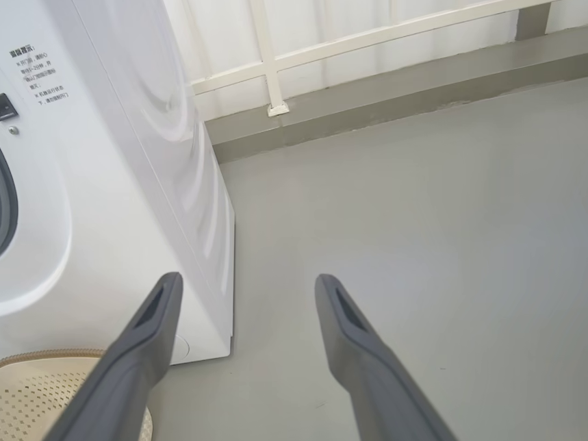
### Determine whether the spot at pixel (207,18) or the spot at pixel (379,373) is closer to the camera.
spot at pixel (379,373)

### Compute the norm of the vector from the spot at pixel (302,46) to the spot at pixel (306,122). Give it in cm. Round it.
24

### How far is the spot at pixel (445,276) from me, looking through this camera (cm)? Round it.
61

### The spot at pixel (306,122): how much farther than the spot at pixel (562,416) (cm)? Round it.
65

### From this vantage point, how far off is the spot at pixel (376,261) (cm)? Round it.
67

